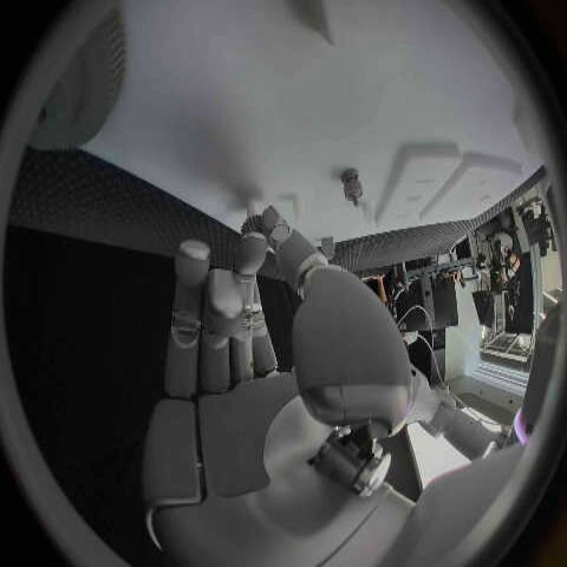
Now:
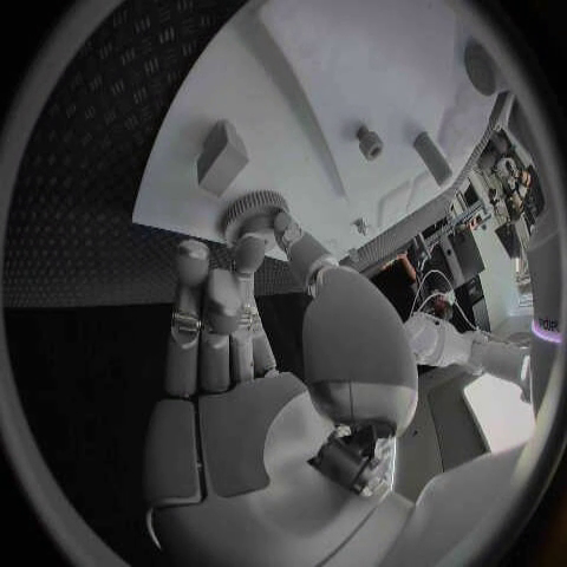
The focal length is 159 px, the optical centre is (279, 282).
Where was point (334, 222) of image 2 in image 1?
[294, 141]
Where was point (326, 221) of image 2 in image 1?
[270, 122]
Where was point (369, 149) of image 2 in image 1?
moved
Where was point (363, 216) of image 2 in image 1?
[360, 170]
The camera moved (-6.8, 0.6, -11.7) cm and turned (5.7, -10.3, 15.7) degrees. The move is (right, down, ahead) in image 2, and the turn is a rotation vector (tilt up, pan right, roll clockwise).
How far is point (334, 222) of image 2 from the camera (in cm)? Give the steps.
Same point in image 1: (294, 141)
Lens distortion: too large to triangulate
Depth by eye: about 19.7 cm
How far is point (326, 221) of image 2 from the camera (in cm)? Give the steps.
Same point in image 1: (270, 122)
Lens distortion: too large to triangulate
Depth by eye: about 18.7 cm
